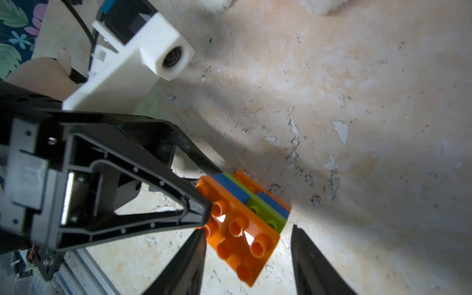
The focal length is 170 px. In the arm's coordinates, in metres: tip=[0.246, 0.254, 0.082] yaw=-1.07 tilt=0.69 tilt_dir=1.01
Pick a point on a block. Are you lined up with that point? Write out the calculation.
Block: pixel (243, 217)
Going straight down, the gripper lands at: (245, 236)
Gap right in the picture ≈ -0.001 m
Gap up in the picture ≈ 0.010 m
Picture right, in the arm's axes = (cos(yaw), sin(yaw)) = (cos(-1.07), sin(-1.07)) = (0.480, -0.877)
Picture up, in the arm's axes = (-sin(yaw), cos(yaw)) = (0.877, 0.480)
Move = gap right × picture right + gap up × picture up = -0.001 × (0.480, -0.877) + 0.010 × (0.877, 0.480) = (0.008, 0.006) m
Goal = tip + move = (0.246, 0.254) + (0.008, 0.006) = (0.254, 0.260) m
Length of the move = √(0.008² + 0.006²) = 0.010 m
Lined up (within 0.02 m)? 0.010 < 0.02, so yes
